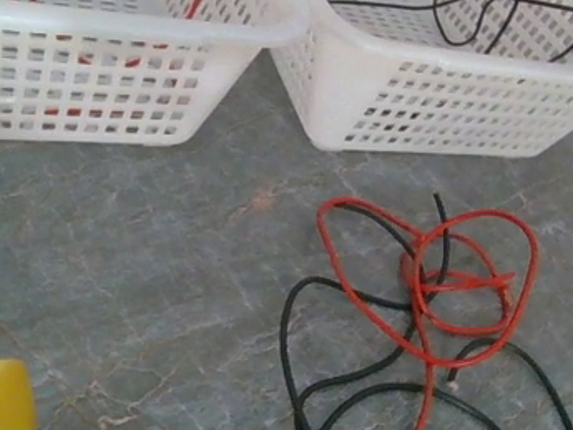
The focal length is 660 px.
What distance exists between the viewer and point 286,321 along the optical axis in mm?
291

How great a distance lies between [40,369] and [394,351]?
0.16 metres

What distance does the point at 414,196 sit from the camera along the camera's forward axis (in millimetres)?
415

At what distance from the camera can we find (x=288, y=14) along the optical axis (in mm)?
312

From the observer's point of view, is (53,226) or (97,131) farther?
(97,131)

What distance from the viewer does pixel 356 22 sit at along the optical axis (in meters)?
0.54

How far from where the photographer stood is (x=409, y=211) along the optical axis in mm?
403

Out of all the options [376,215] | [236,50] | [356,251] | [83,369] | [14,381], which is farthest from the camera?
[376,215]

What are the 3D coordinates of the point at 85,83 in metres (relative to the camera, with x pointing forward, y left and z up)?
(0.298, 0.093, 0.061)

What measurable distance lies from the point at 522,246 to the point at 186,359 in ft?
0.77

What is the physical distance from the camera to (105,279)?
302 mm

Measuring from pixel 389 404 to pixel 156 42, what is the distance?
0.19 meters

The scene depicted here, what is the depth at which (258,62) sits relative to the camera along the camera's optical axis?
0.46m

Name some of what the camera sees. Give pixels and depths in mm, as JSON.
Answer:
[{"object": "grey table", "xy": [24, 248], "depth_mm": 299}]

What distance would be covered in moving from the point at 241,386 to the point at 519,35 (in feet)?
1.24

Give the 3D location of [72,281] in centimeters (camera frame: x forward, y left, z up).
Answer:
(29.6, 9.5, -2.9)

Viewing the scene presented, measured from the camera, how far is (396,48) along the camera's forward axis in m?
0.32

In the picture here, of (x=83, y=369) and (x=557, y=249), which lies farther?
(x=557, y=249)
